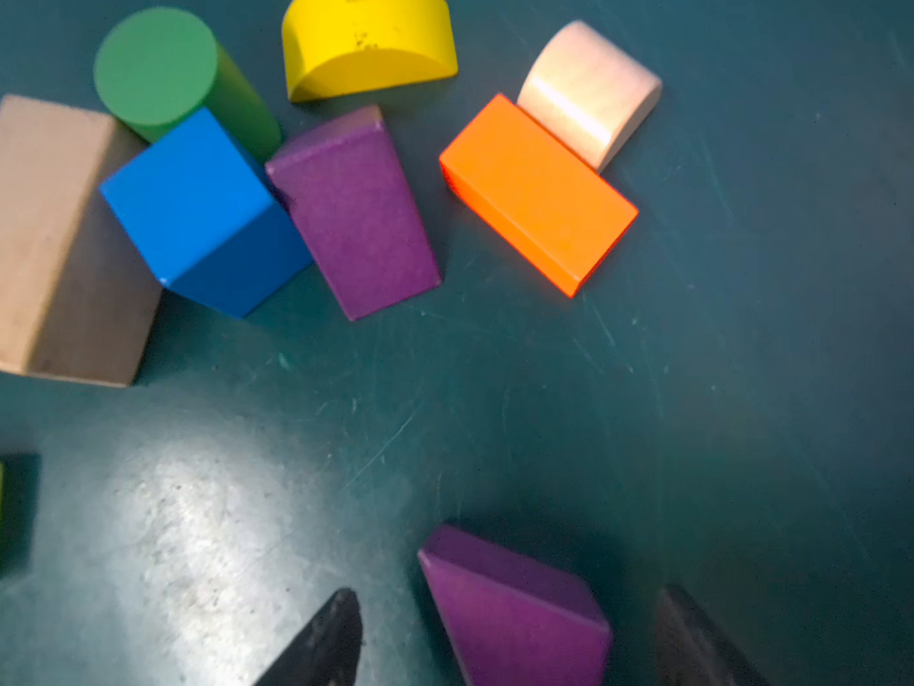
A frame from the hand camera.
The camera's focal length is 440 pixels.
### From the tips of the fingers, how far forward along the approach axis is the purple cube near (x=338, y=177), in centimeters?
4.9 centimeters

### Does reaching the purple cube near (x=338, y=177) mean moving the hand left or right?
Left

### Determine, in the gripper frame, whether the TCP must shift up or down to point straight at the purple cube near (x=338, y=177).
Up

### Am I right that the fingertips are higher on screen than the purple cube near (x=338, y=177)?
No

